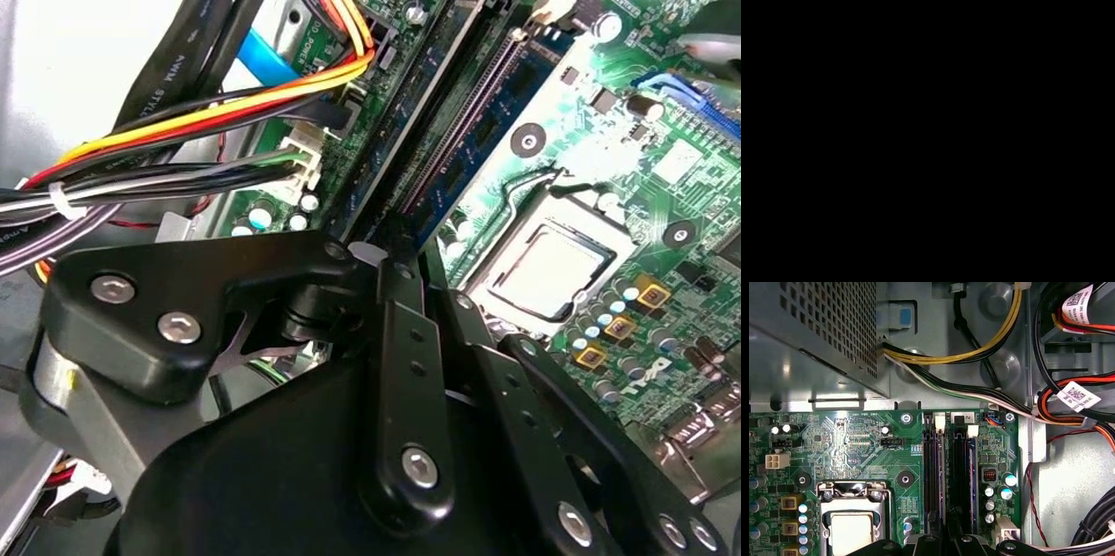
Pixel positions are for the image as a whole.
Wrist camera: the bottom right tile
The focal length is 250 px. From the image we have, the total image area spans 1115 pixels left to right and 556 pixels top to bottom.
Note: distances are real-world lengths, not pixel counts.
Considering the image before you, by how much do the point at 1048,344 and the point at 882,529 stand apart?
17.7 centimetres

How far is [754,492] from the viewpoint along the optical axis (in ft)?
0.580

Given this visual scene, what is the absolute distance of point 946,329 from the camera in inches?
7.40

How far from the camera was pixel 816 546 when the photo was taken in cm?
17.3

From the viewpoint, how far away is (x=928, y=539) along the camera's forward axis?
0.106m

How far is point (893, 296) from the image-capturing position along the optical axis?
19.0 centimetres

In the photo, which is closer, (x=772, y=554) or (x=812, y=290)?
(x=812, y=290)

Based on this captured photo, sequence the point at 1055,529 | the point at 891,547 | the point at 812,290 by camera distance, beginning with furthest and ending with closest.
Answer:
the point at 1055,529
the point at 891,547
the point at 812,290

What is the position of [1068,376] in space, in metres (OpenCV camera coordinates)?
(0.099, -0.031, 0.180)

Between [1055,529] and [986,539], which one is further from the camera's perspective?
[1055,529]

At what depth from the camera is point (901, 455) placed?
0.578 ft

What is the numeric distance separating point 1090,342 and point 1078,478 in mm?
100

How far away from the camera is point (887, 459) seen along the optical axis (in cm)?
17.6

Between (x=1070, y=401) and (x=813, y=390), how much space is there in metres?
0.131

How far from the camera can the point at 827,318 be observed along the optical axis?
8.1cm

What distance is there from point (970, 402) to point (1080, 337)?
8.5 centimetres

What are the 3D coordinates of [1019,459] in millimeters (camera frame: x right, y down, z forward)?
(62, 29, 177)
